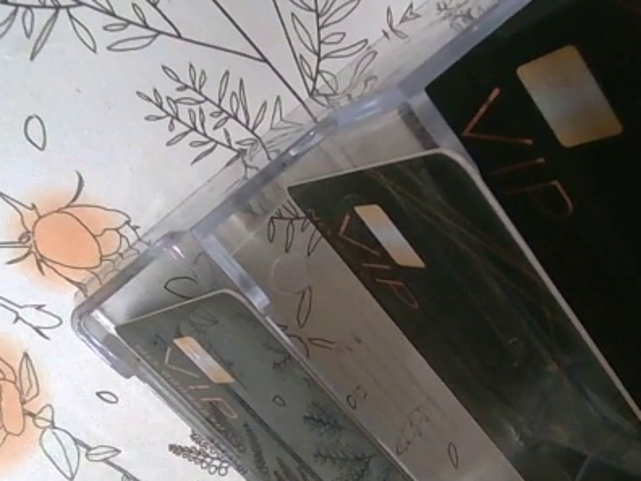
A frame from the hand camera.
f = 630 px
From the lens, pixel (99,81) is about 123 mm away.
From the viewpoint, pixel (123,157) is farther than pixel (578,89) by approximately 63 mm.
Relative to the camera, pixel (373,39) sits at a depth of 132 mm.
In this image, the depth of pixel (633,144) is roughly 62 mm.
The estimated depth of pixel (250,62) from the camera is 128 mm.
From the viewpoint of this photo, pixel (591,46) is 59 mm away.
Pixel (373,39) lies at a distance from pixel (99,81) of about 54 mm.
